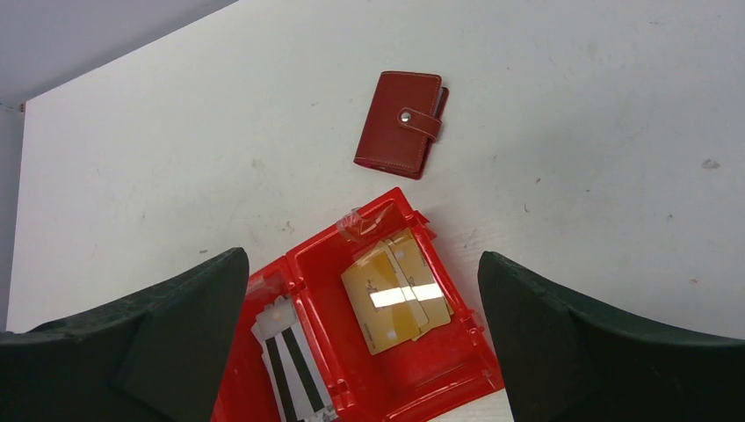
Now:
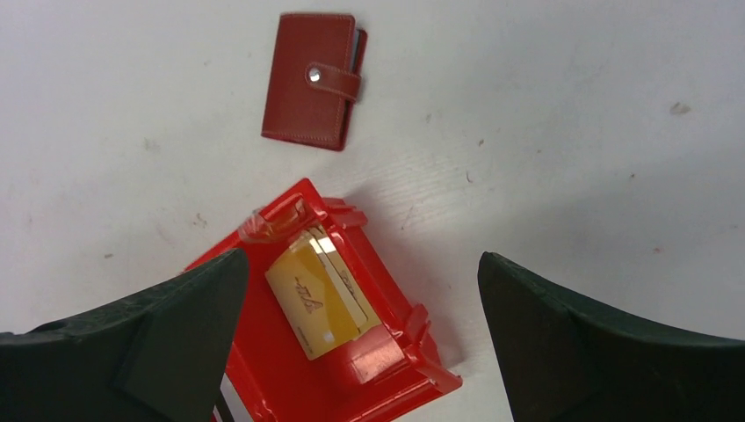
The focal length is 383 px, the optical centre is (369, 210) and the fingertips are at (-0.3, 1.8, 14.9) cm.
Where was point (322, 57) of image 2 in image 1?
[413, 105]
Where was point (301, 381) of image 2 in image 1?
[363, 373]
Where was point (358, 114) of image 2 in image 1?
[435, 151]
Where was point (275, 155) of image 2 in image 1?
[362, 178]
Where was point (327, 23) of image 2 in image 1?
[419, 80]
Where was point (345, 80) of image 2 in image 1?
[429, 123]
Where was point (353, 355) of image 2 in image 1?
[412, 353]
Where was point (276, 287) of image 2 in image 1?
[349, 287]
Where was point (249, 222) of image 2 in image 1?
[347, 218]
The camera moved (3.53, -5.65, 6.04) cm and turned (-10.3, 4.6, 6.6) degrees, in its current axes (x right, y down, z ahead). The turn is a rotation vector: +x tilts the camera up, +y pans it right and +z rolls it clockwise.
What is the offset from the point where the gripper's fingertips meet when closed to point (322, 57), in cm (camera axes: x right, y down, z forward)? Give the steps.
Match in image 1: (413, 105)
Lens distortion: small
Without the rotation = (413, 105) rotated by (10.3, -4.6, -6.6) degrees = (367, 24)
Parallax in x = 367 - 322 = 45 px
Pixels from centre = 367 - 369 = -2 px
Depth = (focal length * move right - pixels from centre * move ahead) / parallax = (383 * 3.53 - (-2) * 6.04) / 45 = (1351.99 - (-12.08)) / 45 = 1364.07 / 45 = 30.3 cm
Right of the camera = (x - centre x) * depth / focal length = (322 - 369) * 30.3 / 383 = -3.7 cm
Down from the camera = (y - centre y) * depth / focal length = (57 - 210) * 30.3 / 383 = -12.1 cm
Offset = (right, down, depth) - fingertips = (-3.7, -12.1, 30.3) - (-0.3, 1.8, 14.9) = (-3.4, -13.9, 15.4) cm
If I closed now, would that point be between the fingertips? no
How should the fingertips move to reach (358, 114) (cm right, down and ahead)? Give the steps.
Match in image 1: (435, 151)
Lens distortion: small
Without the rotation = (435, 151) rotated by (10.3, -4.6, -6.6) degrees = (395, 73)
Parallax in y = 73 - 114 = -41 px
Pixels from centre = 73 - 210 = -137 px
Depth = (focal length * move down - pixels from centre * move ahead) / parallax = (383 * (-5.65) - (-137) * 6.04) / (-41) = (-2163.95 - (-827.48)) / (-41) = -1336.47 / (-41) = 32.6 cm
Right of the camera = (x - centre x) * depth / focal length = (358 - 369) * 32.6 / 383 = -0.9 cm
Down from the camera = (y - centre y) * depth / focal length = (114 - 210) * 32.6 / 383 = -8.2 cm
Offset = (right, down, depth) - fingertips = (-0.9, -8.2, 32.6) - (-0.3, 1.8, 14.9) = (-0.6, -10.0, 17.7) cm
If I closed now, would that point be between the fingertips? no
